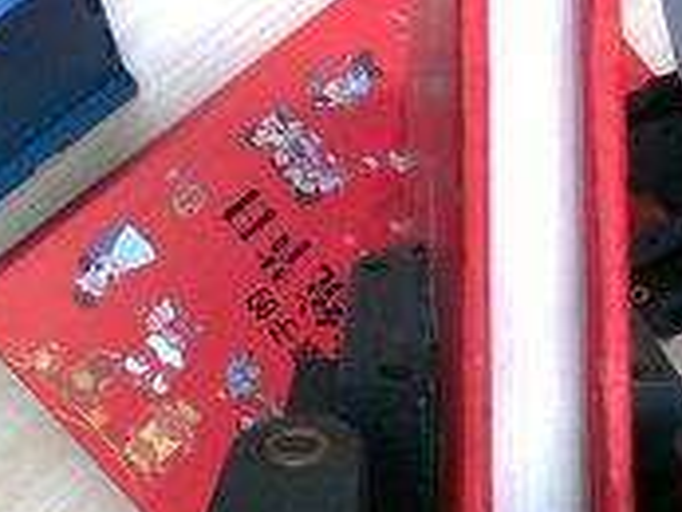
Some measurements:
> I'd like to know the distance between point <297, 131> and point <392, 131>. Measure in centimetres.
3.4
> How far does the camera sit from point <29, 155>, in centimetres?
30.9
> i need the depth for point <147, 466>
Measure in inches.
10.9
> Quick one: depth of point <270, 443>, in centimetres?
7.6
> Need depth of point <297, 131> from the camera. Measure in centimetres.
30.1
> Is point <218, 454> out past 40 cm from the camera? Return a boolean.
false
